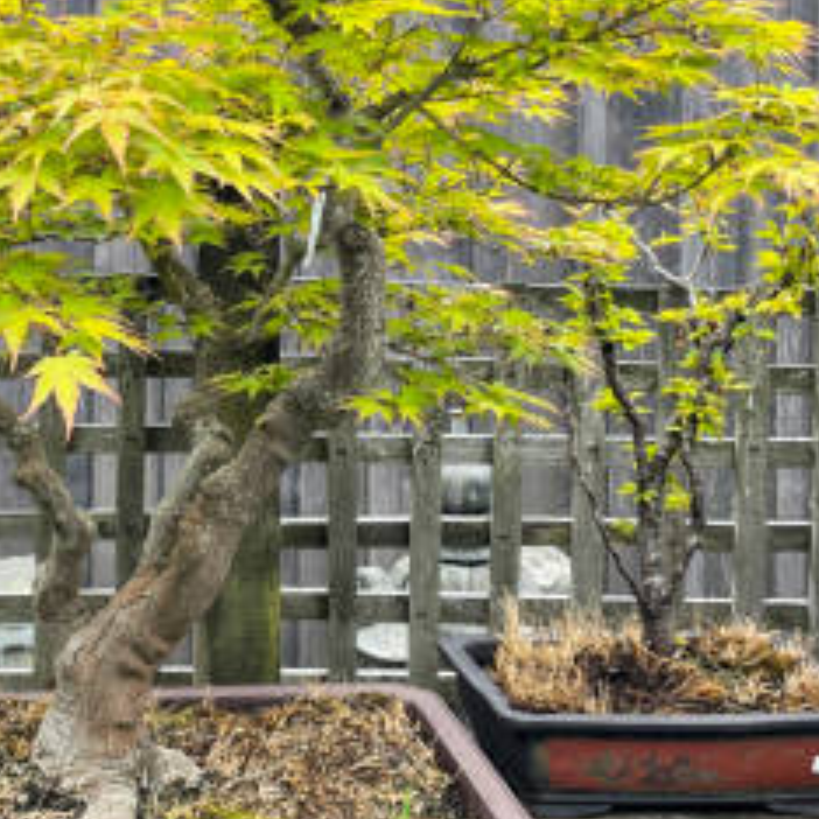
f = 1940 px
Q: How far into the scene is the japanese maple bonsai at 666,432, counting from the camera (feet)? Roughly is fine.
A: About 5 feet.
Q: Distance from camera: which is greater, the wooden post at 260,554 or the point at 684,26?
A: The wooden post at 260,554.
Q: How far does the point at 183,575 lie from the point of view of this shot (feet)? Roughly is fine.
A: About 5 feet.
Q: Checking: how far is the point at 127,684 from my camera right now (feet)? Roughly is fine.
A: About 5 feet.
